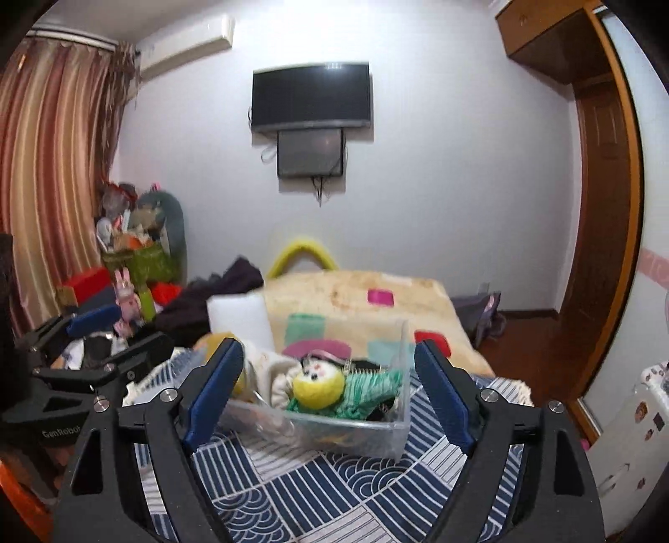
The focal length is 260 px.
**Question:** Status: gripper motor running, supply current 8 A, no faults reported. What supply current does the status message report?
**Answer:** 8 A

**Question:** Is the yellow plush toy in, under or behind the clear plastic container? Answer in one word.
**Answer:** In

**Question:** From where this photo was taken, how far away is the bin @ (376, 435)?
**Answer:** About 0.6 ft from the camera.

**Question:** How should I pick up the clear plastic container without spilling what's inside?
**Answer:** Grip it firmly by its rim and keep it level as you lift.

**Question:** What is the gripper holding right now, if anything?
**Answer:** Nothing, it's empty

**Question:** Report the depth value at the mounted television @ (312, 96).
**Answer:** About 4.1 ft from the camera.

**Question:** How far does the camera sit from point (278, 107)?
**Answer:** 4.3 ft or so.

